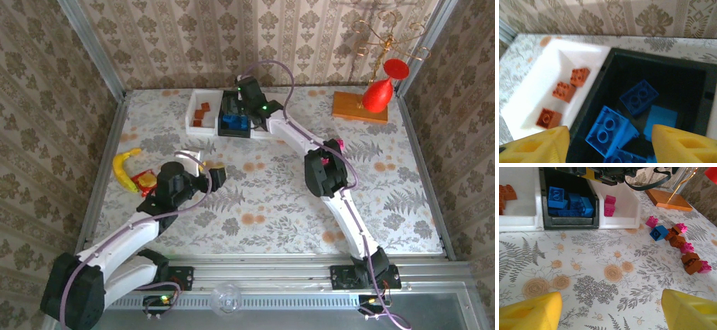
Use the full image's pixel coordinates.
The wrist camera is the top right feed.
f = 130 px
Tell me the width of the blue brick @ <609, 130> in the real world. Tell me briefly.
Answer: About 3.8 cm.
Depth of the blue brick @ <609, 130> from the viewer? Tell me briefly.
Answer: 15.3 cm from the camera.
